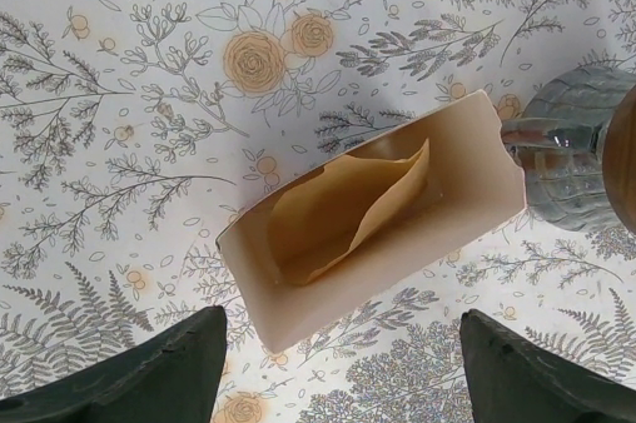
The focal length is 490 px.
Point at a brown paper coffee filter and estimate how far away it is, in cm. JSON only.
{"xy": [333, 210], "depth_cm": 30.1}
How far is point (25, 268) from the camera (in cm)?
31.9
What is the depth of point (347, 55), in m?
0.32
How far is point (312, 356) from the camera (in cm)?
35.3
